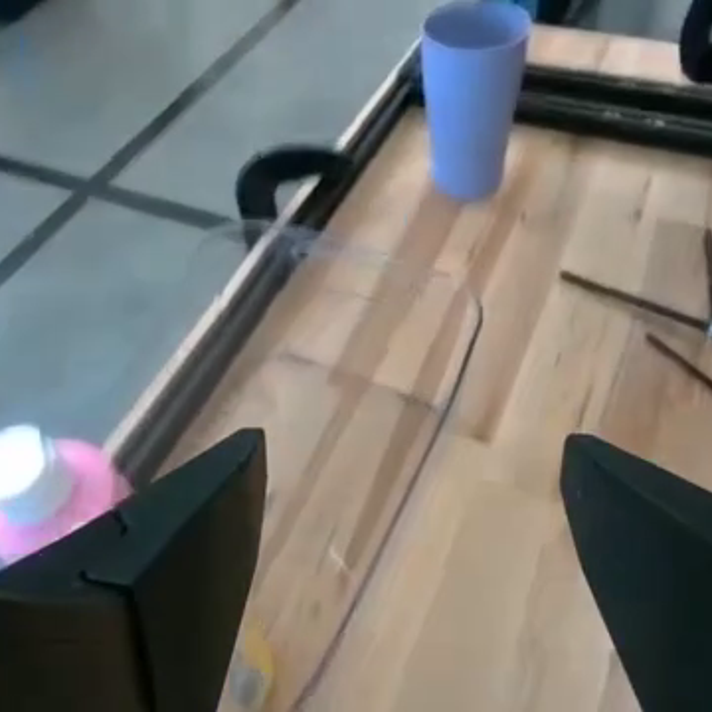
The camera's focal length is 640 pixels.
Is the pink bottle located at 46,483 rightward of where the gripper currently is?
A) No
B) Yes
A
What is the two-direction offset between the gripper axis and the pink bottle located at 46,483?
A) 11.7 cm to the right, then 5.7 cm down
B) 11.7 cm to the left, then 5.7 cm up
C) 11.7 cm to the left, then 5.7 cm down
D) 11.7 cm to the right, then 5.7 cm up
C
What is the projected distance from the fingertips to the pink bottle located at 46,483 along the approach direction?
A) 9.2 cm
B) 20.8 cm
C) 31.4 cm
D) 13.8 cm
A
